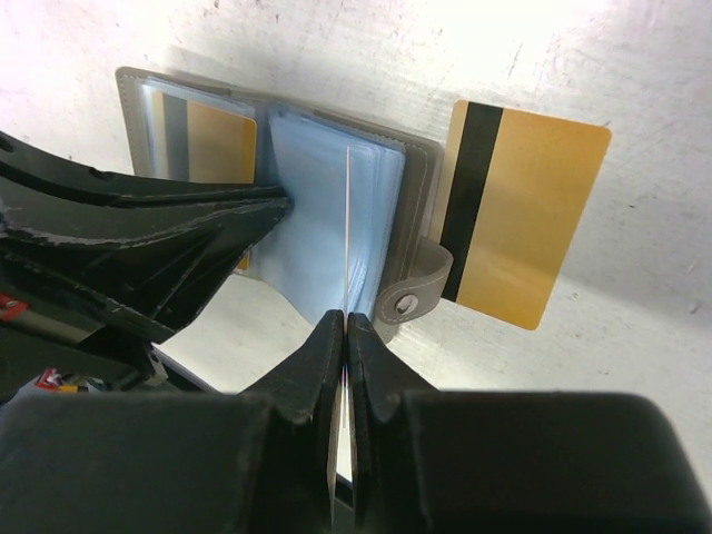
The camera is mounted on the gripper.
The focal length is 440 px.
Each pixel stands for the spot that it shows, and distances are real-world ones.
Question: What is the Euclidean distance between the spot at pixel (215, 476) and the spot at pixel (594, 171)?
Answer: About 15.5 centimetres

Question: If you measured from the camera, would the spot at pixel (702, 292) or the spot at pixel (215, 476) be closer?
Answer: The spot at pixel (215, 476)

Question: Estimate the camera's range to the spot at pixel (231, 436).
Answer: About 3.2 centimetres

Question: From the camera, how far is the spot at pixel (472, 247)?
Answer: About 18.1 centimetres

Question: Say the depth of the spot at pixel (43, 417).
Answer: About 3.2 centimetres

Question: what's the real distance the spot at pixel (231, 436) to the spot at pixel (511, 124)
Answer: About 15.1 centimetres

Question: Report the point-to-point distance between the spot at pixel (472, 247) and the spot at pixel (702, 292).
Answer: About 7.9 centimetres

